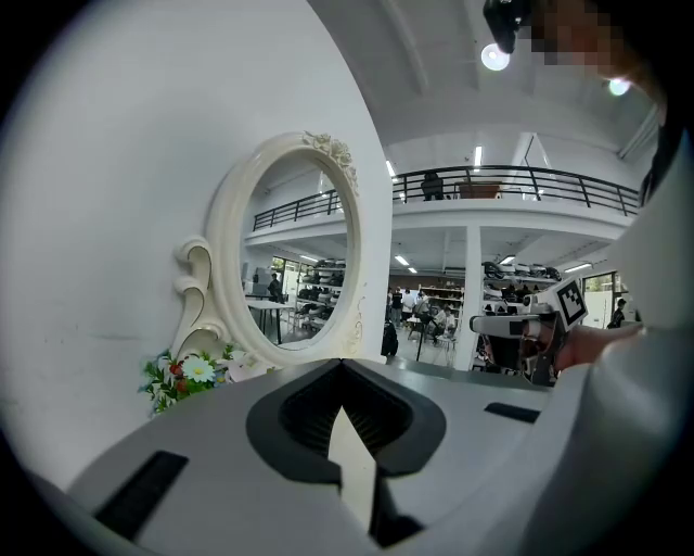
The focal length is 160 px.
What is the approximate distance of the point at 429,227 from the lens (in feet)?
8.708

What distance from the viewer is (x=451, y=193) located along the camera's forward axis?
2.648m

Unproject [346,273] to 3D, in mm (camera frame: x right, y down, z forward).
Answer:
(7, -24, 652)

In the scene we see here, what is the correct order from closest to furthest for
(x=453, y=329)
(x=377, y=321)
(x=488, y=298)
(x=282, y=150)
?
(x=282, y=150) → (x=377, y=321) → (x=488, y=298) → (x=453, y=329)

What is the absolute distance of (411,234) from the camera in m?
3.130

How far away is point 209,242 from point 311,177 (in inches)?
14.51

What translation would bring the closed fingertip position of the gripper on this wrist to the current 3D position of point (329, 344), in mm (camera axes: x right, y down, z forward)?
(-60, 167, 413)

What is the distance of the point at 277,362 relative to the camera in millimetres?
337

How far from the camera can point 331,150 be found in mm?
418

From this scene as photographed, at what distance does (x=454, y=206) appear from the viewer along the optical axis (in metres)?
2.349

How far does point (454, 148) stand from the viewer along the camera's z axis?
3116 mm

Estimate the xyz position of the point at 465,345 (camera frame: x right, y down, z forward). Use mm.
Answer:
(1885, 1043, 2100)

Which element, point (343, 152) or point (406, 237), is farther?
point (406, 237)

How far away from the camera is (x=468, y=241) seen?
2231 millimetres

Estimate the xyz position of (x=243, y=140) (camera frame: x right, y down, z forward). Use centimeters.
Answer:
(-21.1, -28.9, 24.7)

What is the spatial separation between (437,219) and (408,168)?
9.218 ft

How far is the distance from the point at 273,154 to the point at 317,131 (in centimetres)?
18.9

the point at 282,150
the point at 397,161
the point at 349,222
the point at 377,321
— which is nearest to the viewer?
the point at 282,150

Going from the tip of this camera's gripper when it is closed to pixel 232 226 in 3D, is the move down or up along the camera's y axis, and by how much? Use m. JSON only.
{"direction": "up", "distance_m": 0.141}

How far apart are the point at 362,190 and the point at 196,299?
684 mm

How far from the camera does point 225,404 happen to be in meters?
0.043

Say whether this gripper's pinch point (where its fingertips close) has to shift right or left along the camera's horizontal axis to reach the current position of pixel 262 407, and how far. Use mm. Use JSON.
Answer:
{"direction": "left", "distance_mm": 36}

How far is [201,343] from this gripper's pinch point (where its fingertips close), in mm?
261

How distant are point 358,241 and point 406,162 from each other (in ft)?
16.354

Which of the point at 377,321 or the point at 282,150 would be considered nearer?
the point at 282,150

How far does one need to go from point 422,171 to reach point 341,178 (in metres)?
3.587

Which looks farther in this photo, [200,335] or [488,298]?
[488,298]
